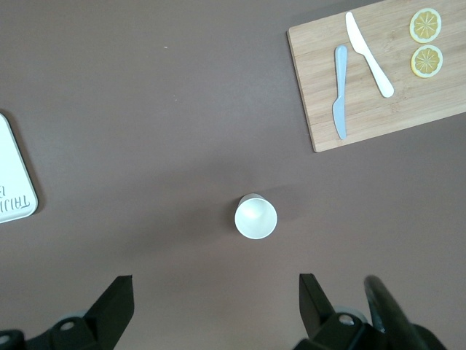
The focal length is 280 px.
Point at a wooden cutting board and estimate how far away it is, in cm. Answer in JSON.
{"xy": [421, 101], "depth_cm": 54.5}
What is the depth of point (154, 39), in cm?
53.0
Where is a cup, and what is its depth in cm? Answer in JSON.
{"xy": [256, 218], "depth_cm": 56.9}
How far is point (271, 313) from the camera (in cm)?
63.0
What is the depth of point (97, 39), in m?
0.528
